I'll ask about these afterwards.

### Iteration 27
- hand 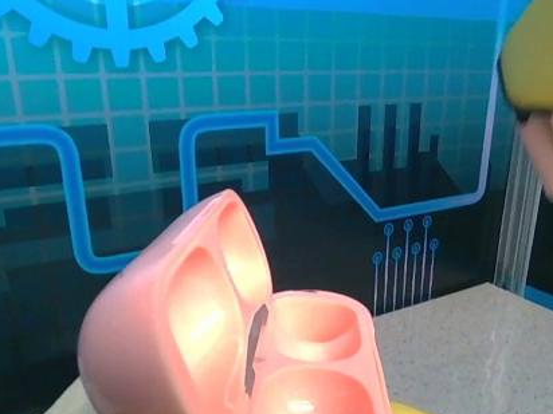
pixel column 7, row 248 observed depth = 19.4 inches
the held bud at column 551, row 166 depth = 4.2 inches
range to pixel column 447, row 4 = 27.1 inches

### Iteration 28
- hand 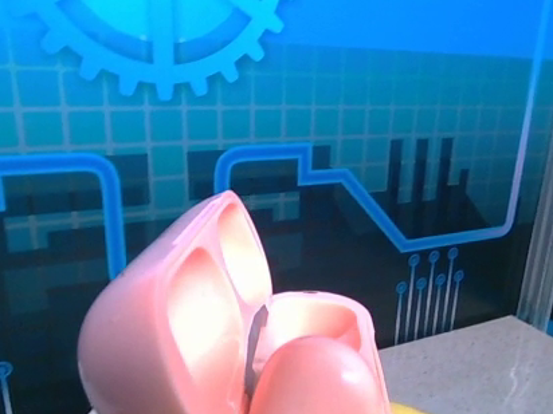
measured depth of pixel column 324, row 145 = 24.4 inches

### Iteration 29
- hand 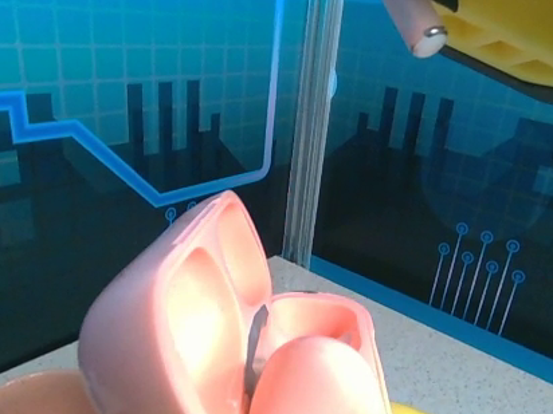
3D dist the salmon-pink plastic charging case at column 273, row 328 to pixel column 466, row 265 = 27.7 inches
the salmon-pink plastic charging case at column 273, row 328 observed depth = 3.6 inches
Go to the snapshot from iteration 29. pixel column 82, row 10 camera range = 21.2 inches
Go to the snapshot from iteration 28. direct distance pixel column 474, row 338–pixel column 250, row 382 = 30.7 inches
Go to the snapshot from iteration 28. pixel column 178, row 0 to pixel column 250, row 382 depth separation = 17.5 inches
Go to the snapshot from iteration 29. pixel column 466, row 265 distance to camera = 29.0 inches
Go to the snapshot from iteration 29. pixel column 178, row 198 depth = 27.6 inches
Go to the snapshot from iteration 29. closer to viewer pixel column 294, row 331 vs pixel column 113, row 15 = Pixel column 294, row 331
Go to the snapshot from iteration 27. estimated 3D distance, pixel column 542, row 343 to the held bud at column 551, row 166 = 25.6 inches
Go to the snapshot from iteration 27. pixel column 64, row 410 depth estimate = 19.2 inches
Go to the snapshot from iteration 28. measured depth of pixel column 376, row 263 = 27.5 inches
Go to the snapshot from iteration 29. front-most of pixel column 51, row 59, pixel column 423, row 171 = Pixel column 51, row 59
